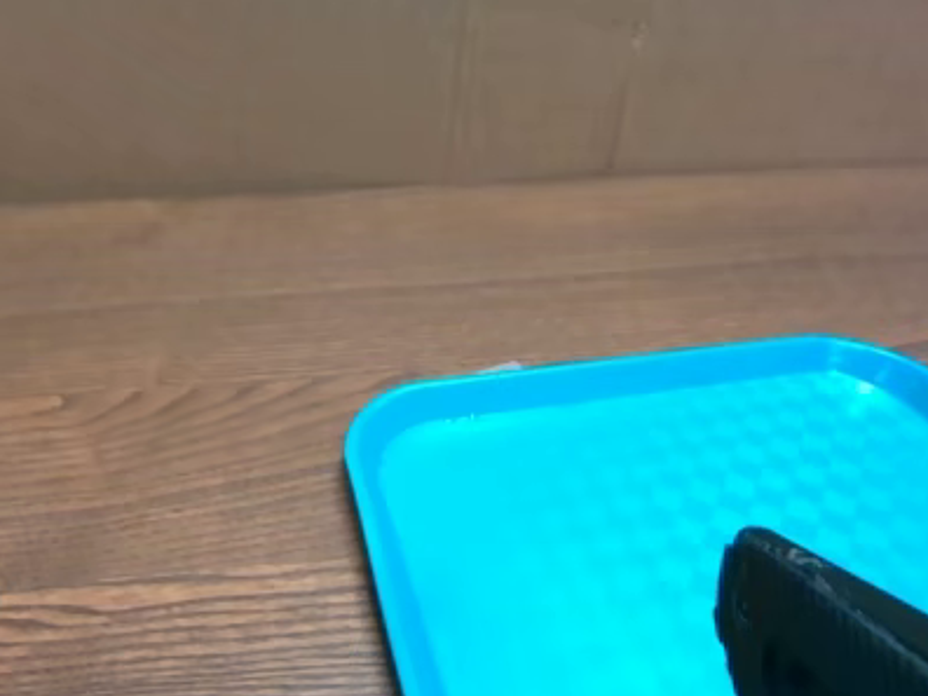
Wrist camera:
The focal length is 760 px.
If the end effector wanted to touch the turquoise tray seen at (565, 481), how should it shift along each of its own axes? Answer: 9.4 cm to the right, then 14.8 cm down, then 19.2 cm forward
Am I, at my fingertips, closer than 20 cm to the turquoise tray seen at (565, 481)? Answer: no
